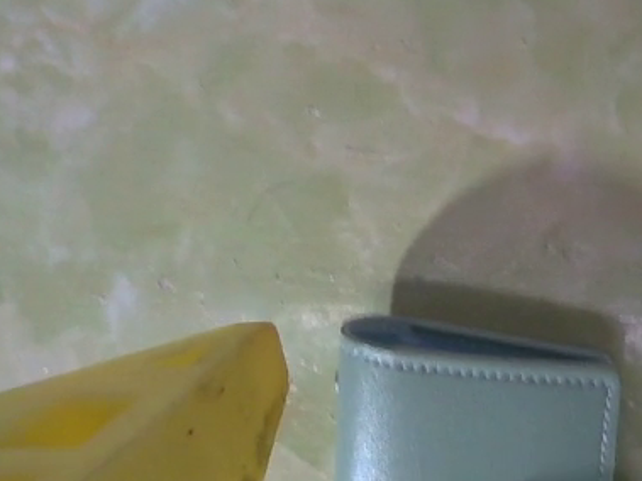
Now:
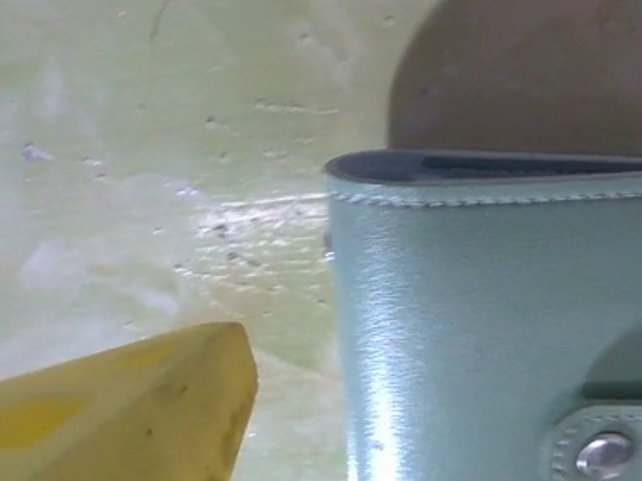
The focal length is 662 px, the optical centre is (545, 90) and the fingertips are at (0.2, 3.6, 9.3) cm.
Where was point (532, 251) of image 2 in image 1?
[467, 409]
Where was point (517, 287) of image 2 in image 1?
[455, 434]
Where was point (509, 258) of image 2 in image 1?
[450, 412]
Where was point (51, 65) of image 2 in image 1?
[185, 227]
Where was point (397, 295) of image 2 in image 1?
[374, 427]
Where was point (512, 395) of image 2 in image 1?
out of view
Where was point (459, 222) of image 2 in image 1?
[420, 382]
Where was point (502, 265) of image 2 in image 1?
[445, 416]
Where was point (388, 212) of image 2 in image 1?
[374, 367]
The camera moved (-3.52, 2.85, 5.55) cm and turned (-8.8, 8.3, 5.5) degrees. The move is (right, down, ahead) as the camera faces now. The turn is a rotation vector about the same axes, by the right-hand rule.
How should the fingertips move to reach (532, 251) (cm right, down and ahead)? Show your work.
In image 1: (467, 409)
Lens distortion: small
Without the rotation = (467, 409) rotated by (8.8, -8.3, -5.5) degrees = (401, 308)
Shift in x = 401 - 532 = -131 px
Pixels from centre = 401 - 545 = -144 px
Depth = (focal length · move right - pixels from centre · move ahead) / shift = (662 · (-3.52) - (-144) · 5.55) / (-131) = (-2330.24 - (-799.2)) / (-131) = -1531.04 / (-131) = 11.7 cm
Right of the camera = (x - centre x) · depth / focal length = (532 - 545) · 11.7 / 662 = -0.2 cm
Down from the camera = (y - centre y) · depth / focal length = (251 - 90) · 11.7 / 662 = 2.8 cm
Offset = (right, down, depth) - fingertips = (-0.2, 2.8, 11.7) - (0.2, 3.6, 9.3) = (-0.4, -0.8, 2.4) cm
Between the fingers? no
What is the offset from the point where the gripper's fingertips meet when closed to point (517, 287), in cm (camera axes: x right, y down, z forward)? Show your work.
In image 1: (455, 434)
Lens distortion: small
Without the rotation = (455, 434) rotated by (8.8, -8.3, -5.5) degrees = (392, 332)
Shift in x = 392 - 517 = -125 px
Pixels from centre = 392 - 545 = -153 px
Depth = (focal length · move right - pixels from centre · move ahead) / shift = (662 · (-3.52) - (-153) · 5.55) / (-125) = (-2330.24 - (-849.15)) / (-125) = -1481.09 / (-125) = 11.8 cm
Right of the camera = (x - centre x) · depth / focal length = (517 - 545) · 11.8 / 662 = -0.5 cm
Down from the camera = (y - centre y) · depth / focal length = (287 - 90) · 11.8 / 662 = 3.5 cm
Offset = (right, down, depth) - fingertips = (-0.5, 3.5, 11.8) - (0.2, 3.6, 9.3) = (-0.7, -0.1, 2.5) cm
Between the fingers? no
